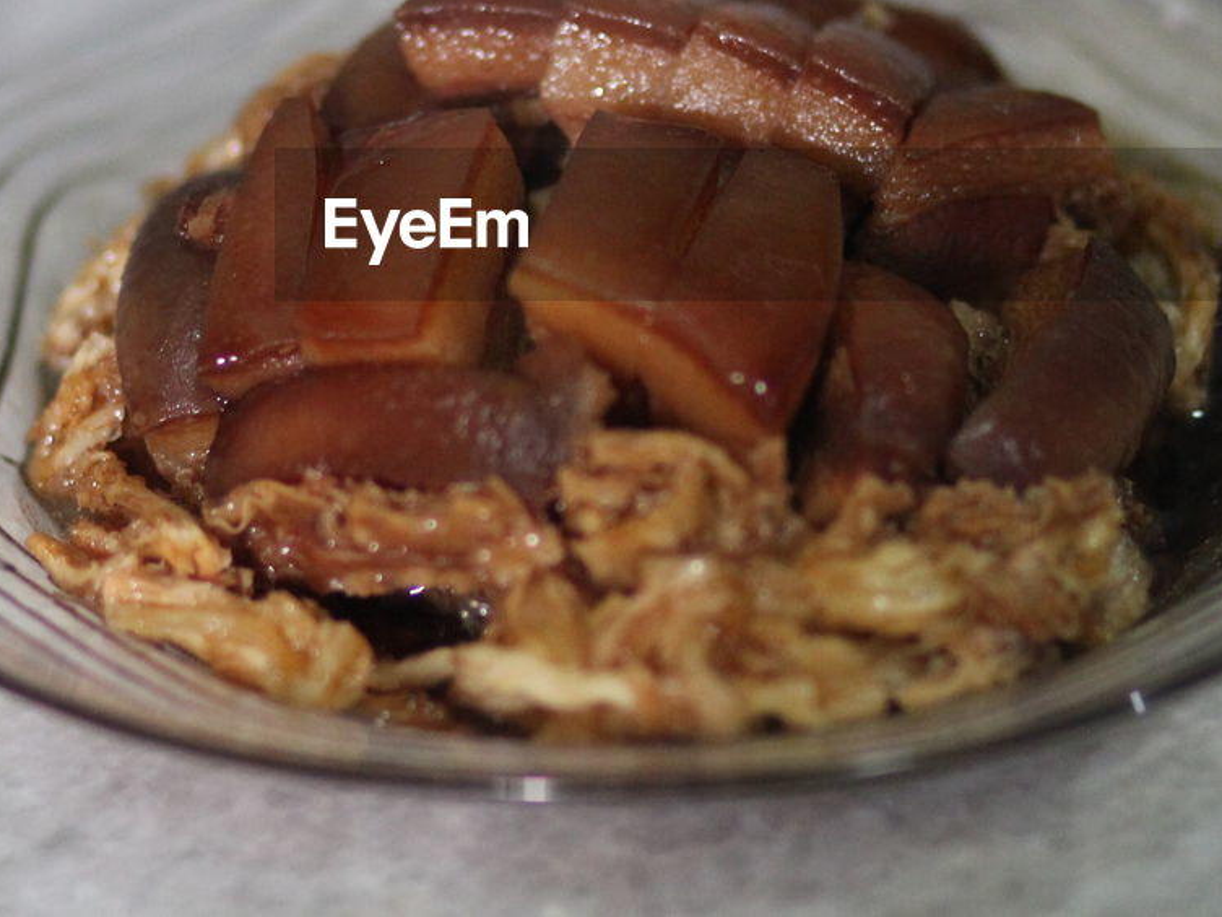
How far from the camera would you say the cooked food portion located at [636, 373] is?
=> 0.355 m.
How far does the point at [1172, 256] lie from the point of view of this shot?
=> 0.406 m.
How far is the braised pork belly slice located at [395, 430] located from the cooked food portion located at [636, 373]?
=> 0.031 m.
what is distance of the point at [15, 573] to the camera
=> 0.370 m.
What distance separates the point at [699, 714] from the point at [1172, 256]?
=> 0.114 m.
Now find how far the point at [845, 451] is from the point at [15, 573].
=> 0.110 m.
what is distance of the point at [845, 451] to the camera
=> 0.351 m.
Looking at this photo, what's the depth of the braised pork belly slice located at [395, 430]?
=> 0.355 m.
